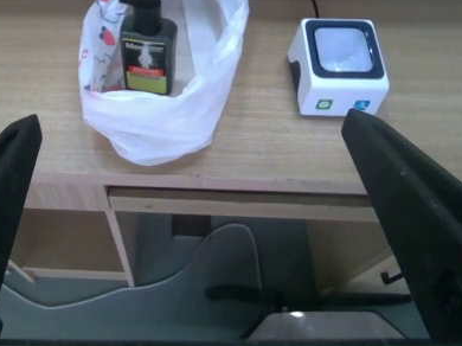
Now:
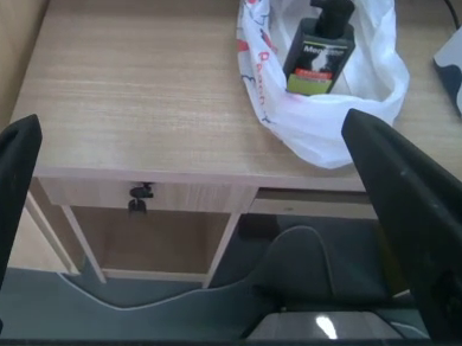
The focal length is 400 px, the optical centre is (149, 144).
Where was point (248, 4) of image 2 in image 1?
[100, 2]
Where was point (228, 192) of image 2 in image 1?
[76, 190]
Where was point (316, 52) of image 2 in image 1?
[138, 49]
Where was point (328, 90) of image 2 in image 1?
[169, 87]
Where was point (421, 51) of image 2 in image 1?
[280, 47]
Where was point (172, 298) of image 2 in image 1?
[99, 296]
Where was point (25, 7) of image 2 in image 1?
out of view
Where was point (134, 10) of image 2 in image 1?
[4, 10]
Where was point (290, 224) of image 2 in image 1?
[224, 222]
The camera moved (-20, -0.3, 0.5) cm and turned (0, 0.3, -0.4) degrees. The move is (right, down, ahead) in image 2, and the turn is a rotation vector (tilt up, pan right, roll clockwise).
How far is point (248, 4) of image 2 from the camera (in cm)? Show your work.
In image 1: (100, 2)
Lens distortion: small
Without the rotation = (100, 2) rotated by (0, -0.3, 0.4) degrees = (99, 2)
Shift in x = 99 - 248 = -149 px
Pixels from centre = 99 - 149 = -50 px
Depth = (focal length * move right - pixels from centre * move ahead) / shift = (400 * (-20) - (-50) * 0.5) / (-149) = (-8000 - (-25)) / (-149) = -7975 / (-149) = 53.5 cm
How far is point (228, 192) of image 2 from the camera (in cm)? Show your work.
In image 1: (76, 190)
Lens distortion: small
Without the rotation = (76, 190) rotated by (0, -0.3, 0.4) degrees = (74, 190)
Shift in x = 74 - 228 = -154 px
Pixels from centre = 74 - 149 = -75 px
Depth = (focal length * move right - pixels from centre * move ahead) / shift = (400 * (-20) - (-75) * 0.5) / (-154) = (-8000 - (-37.5)) / (-154) = -7962.5 / (-154) = 51.7 cm
